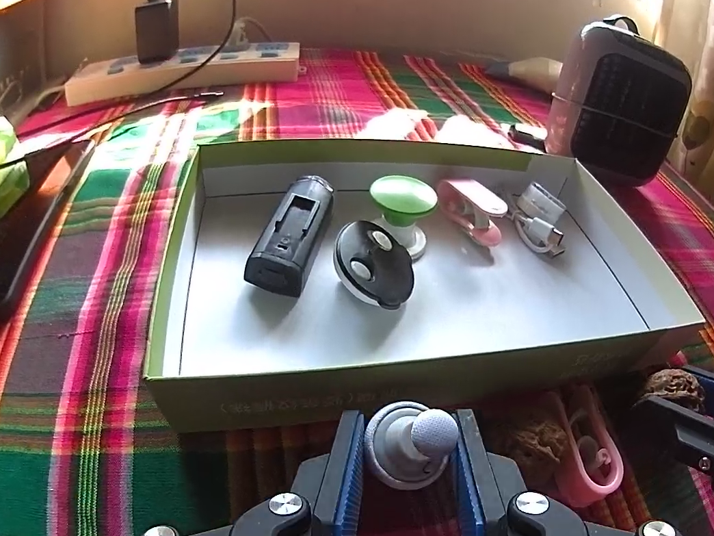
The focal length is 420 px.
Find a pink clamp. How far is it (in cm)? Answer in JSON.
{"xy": [472, 207], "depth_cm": 22.3}
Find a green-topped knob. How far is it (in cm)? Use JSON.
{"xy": [404, 200], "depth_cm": 19.1}
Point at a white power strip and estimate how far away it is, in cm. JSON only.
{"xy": [263, 61], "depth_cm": 33.0}
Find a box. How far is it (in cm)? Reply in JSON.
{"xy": [507, 317], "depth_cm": 19.7}
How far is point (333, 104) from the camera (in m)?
0.33
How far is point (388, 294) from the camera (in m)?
0.17
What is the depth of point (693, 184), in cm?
45.3
